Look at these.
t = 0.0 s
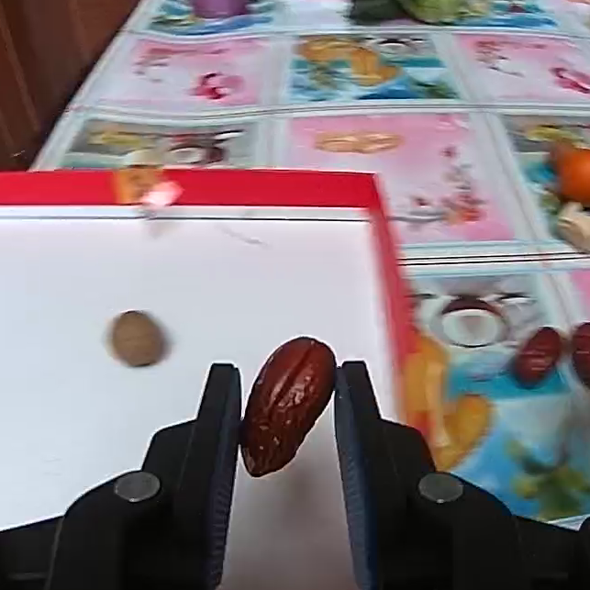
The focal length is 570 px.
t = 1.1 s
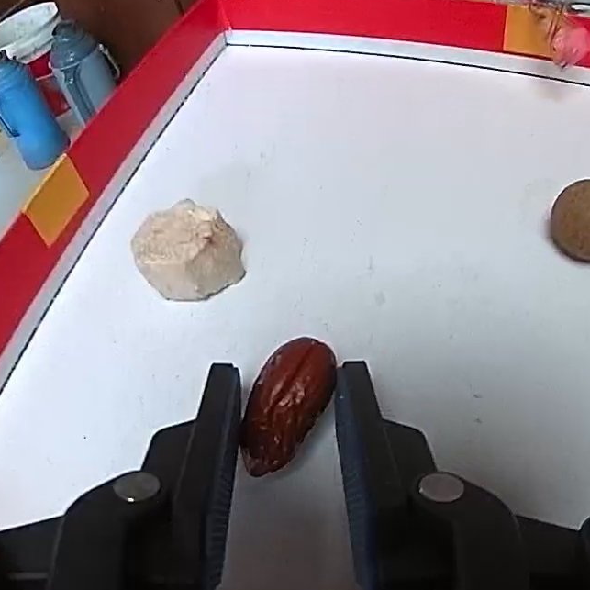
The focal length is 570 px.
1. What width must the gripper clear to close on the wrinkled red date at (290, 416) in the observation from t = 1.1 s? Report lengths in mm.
16 millimetres
